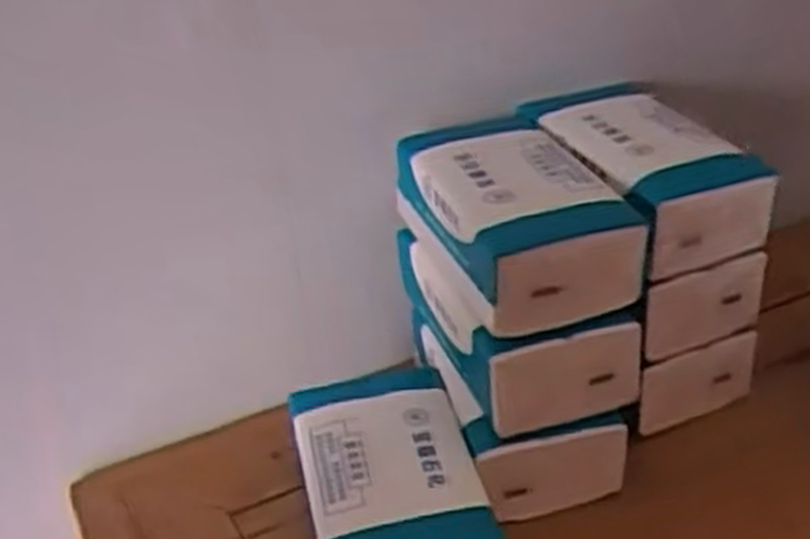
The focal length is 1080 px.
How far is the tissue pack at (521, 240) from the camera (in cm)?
62.6
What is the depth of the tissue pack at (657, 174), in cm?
67.5
